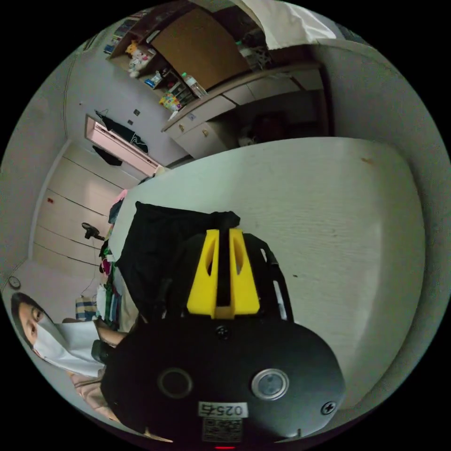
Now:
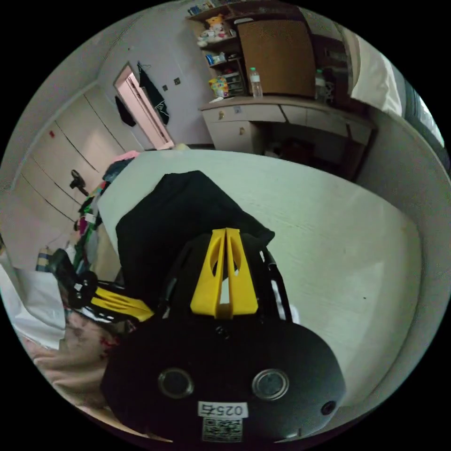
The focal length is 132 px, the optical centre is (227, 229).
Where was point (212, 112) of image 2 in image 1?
[173, 128]
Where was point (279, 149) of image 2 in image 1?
[251, 132]
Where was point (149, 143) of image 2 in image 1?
[141, 173]
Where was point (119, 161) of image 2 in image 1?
[116, 203]
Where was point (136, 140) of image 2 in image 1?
[130, 175]
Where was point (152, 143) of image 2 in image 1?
[144, 173]
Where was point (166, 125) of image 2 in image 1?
[147, 153]
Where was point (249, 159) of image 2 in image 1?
[184, 170]
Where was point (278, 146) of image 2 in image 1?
[250, 129]
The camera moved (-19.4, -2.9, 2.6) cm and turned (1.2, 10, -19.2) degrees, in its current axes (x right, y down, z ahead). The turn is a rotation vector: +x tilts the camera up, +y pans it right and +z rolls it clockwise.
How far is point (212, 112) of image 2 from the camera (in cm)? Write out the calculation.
Same point in image 1: (173, 128)
Lens distortion: too large to triangulate
Depth ~ 86.4 cm
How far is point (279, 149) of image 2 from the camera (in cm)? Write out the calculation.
Same point in image 1: (251, 132)
Lens distortion: too large to triangulate
Depth ~ 122.8 cm
